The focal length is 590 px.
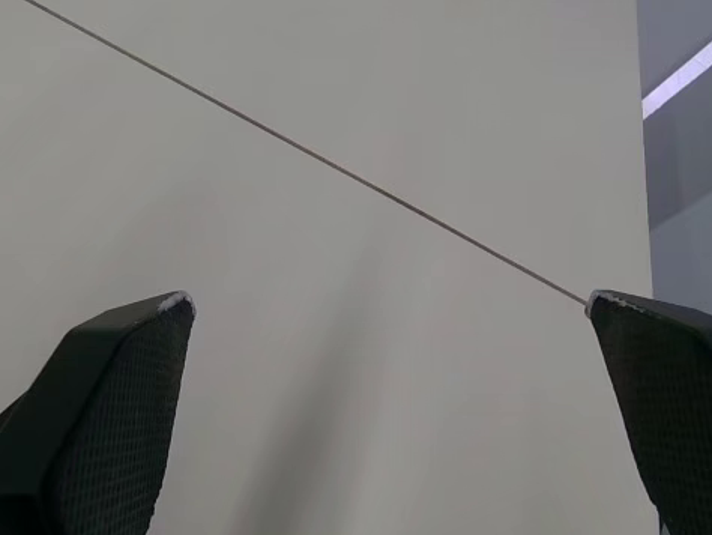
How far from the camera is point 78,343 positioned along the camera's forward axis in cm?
7.1

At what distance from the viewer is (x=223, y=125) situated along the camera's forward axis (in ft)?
0.861

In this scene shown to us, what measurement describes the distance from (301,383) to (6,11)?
20.4 cm

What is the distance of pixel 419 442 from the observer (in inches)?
8.63

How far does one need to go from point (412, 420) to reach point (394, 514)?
0.035 m

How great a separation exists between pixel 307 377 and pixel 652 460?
0.479ft

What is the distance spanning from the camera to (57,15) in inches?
10.06

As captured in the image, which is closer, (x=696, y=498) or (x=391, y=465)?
(x=696, y=498)

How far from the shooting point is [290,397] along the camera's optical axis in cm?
21.0

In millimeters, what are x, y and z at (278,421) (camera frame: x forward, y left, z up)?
(203, 27, -53)

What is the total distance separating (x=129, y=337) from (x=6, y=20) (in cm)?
23.9

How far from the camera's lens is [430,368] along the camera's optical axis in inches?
9.38

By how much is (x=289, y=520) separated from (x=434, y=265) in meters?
0.128

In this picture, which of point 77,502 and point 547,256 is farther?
point 547,256

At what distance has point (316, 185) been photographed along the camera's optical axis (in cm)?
26.6

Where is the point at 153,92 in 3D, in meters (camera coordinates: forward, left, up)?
(0.257, 0.090, 0.078)

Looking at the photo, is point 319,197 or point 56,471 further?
point 319,197

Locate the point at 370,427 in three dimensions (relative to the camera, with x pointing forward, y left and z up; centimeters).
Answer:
(21.5, -0.5, -5.8)

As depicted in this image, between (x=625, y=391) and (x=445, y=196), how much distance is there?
20.8cm

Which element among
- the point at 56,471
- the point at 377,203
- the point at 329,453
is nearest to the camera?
the point at 56,471

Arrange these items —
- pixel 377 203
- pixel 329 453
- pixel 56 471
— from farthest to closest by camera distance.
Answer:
pixel 377 203
pixel 329 453
pixel 56 471

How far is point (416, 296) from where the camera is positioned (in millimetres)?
256

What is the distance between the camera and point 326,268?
245 mm
